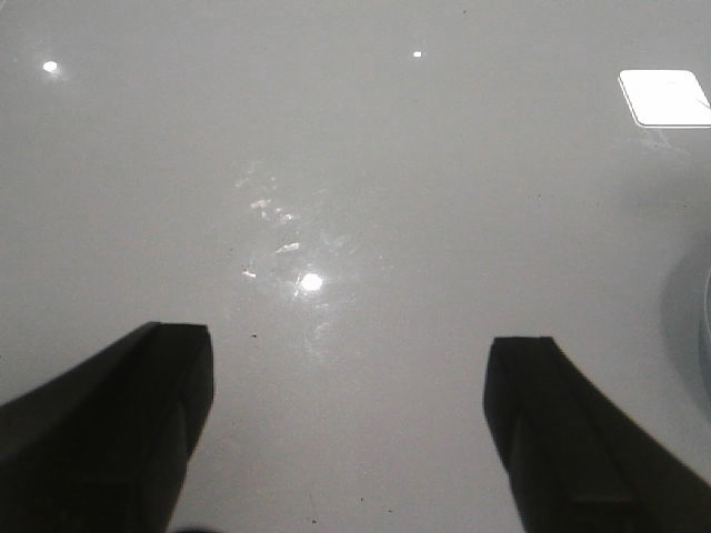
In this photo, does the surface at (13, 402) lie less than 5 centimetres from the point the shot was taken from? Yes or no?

no

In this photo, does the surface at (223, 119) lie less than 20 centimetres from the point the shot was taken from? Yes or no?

no

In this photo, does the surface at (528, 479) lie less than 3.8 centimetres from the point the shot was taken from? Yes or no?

no

